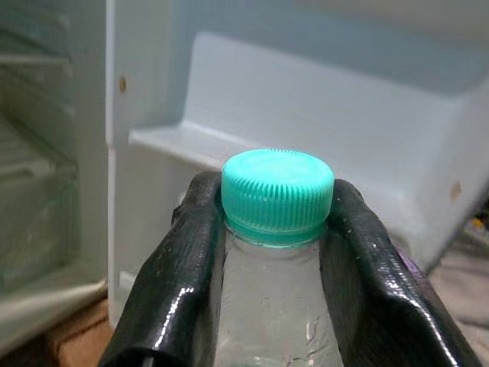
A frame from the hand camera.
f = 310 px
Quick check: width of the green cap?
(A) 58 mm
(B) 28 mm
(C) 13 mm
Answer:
(B)
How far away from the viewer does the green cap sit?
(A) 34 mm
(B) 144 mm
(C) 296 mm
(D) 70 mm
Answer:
(D)
